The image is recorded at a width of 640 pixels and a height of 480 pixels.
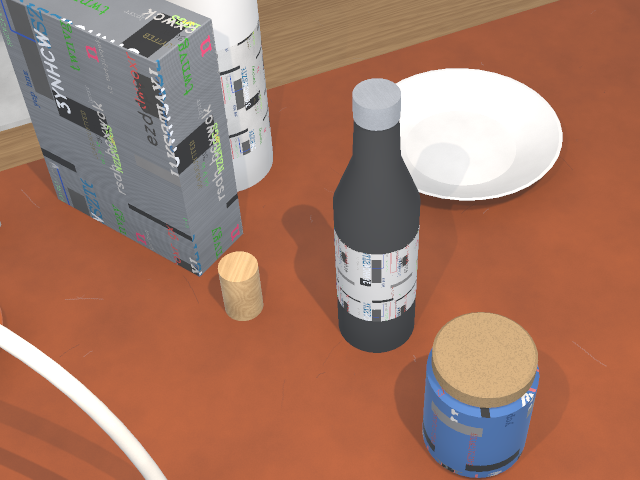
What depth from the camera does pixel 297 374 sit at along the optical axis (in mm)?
742

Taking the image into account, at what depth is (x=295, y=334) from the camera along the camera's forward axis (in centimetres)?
76.7

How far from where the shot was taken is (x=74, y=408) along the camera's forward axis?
72.9 cm

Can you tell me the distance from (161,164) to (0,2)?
0.166 meters

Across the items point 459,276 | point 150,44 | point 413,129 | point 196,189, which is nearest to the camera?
point 150,44

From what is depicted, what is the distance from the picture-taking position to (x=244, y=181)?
2.856 feet

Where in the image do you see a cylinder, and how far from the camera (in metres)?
[240, 285], 0.745 metres

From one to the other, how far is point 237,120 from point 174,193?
107 millimetres

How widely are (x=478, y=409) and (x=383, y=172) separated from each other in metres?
0.162

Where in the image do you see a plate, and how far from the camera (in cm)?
(475, 134), 90.7 cm

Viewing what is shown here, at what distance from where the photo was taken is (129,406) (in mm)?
729

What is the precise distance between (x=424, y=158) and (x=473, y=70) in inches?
4.50

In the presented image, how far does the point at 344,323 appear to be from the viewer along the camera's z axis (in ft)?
2.448

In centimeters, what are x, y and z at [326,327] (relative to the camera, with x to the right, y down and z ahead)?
(0.5, 6.9, 77.0)

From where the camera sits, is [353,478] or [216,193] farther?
[216,193]

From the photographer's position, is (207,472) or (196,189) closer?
(207,472)

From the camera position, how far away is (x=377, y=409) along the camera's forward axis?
2.355 feet

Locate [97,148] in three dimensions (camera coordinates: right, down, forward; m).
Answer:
(-0.176, -0.072, 0.771)

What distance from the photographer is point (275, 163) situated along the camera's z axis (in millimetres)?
898
